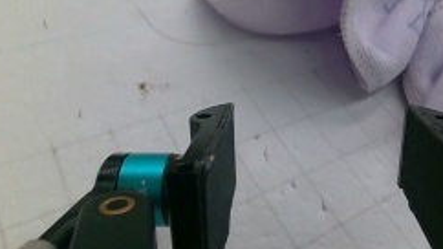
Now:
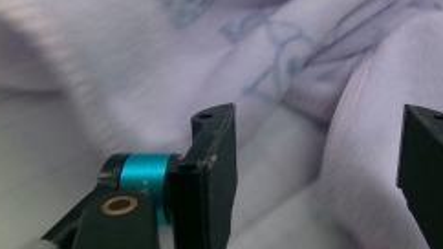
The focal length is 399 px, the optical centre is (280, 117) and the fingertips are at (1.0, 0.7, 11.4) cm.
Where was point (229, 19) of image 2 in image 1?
[388, 0]
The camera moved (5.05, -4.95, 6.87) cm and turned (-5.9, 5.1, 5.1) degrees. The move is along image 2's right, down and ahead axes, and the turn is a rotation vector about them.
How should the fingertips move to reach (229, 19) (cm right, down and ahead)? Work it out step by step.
Match in image 1: (388, 0)
Lens distortion: small
Without the rotation = (388, 0) rotated by (5.9, -5.1, -5.1) degrees = (341, -51)
Parallax in x = 341 - 229 = 112 px
Pixels from centre = 341 - 280 = 61 px
Depth = (focal length * move right - pixels from centre * move ahead) / parallax = (399 * 5.05 - 61 * 6.87) / 112 = (2014.95 - 419.07) / 112 = 1595.88 / 112 = 14.2 cm
Right of the camera = (x - centre x) * depth / focal length = (229 - 280) * 14.2 / 399 = -1.8 cm
Down from the camera = (y - centre y) * depth / focal length = (19 - 117) * 14.2 / 399 = -3.5 cm
Offset = (right, down, depth) - fingertips = (-1.8, -3.5, 14.2) - (1.0, 0.7, 11.4) = (-2.8, -4.2, 2.8) cm
Between the fingers? no
